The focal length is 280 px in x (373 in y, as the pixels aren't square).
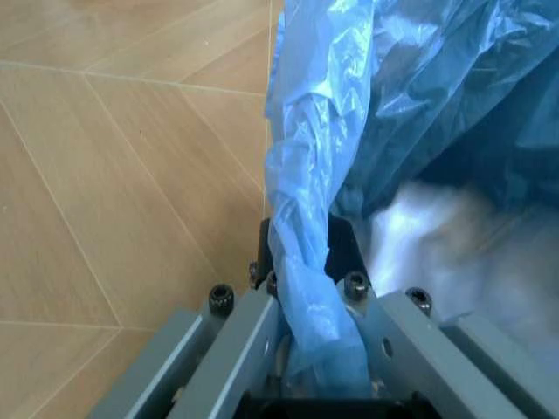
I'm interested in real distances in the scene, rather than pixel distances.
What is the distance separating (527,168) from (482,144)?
28 millimetres

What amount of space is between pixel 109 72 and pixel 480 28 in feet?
2.218

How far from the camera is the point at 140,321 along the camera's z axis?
42.1cm

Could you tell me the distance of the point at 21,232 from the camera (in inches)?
17.91

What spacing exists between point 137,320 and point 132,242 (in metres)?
0.101

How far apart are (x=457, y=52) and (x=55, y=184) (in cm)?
59.3

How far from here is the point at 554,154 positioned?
0.553 ft

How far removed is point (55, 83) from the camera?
585 millimetres

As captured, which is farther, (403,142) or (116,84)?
(116,84)

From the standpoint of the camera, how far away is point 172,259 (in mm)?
464

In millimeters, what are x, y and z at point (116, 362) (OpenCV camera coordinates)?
(-222, 159, 396)

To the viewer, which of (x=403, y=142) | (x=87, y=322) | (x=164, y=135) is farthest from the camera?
(x=164, y=135)

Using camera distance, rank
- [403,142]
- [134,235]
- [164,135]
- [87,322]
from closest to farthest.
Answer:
1. [403,142]
2. [87,322]
3. [134,235]
4. [164,135]

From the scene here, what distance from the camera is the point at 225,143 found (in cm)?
57.2

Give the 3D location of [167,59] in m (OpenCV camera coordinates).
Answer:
(-0.248, -0.262, 0.649)

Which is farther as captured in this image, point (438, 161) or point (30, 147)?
point (30, 147)

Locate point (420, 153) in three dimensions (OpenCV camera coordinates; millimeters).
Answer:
(106, -32, 206)

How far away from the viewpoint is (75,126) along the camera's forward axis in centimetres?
54.8

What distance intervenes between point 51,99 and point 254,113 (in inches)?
16.01

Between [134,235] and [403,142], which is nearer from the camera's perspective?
[403,142]

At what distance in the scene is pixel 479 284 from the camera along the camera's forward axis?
0.680ft

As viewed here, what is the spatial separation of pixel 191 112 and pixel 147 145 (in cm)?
10.5

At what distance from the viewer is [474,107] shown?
0.595 feet
